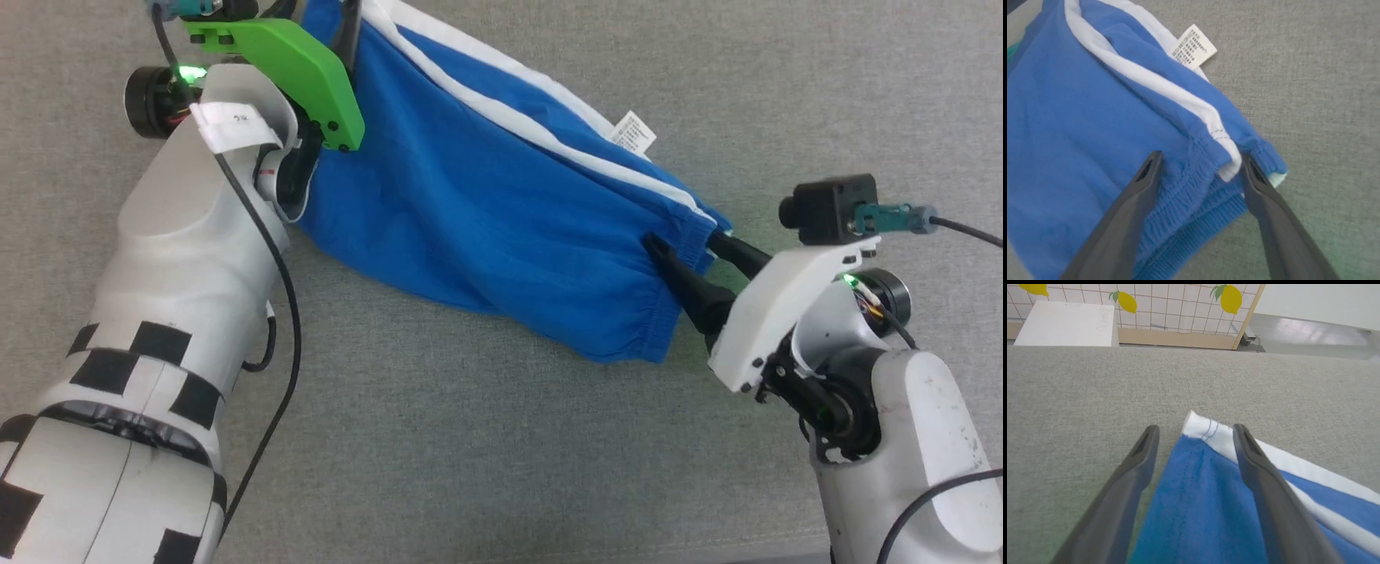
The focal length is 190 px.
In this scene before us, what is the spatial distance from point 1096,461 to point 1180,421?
0.059 m

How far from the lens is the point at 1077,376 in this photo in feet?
0.464

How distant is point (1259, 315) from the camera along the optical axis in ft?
3.158

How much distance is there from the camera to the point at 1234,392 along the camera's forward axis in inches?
6.51

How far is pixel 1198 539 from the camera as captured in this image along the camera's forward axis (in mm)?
91

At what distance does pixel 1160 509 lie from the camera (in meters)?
0.095

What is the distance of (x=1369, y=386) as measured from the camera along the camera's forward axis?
225 millimetres

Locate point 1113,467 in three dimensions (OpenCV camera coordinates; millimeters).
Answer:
(-46, 25, 108)

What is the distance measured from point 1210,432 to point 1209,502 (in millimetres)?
45

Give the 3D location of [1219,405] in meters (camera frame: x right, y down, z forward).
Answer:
(0.021, -0.015, 0.153)

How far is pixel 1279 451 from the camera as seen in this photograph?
13.4 centimetres

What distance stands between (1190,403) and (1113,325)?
1.608 feet

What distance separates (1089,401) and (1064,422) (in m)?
0.022

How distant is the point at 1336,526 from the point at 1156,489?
105 mm

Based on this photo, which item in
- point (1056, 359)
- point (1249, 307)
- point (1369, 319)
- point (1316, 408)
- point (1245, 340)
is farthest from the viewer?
point (1369, 319)

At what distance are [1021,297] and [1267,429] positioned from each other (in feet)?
2.342

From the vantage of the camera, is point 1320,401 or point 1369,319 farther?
point 1369,319

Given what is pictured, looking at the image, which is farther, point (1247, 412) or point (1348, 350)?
point (1348, 350)

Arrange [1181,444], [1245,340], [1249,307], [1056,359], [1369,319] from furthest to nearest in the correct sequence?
[1369,319] > [1245,340] > [1249,307] > [1056,359] > [1181,444]

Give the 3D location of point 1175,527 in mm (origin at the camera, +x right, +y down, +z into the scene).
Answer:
(-9, 49, 91)

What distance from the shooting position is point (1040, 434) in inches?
4.32

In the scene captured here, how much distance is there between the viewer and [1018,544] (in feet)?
0.265

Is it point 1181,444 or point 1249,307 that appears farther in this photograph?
point 1249,307
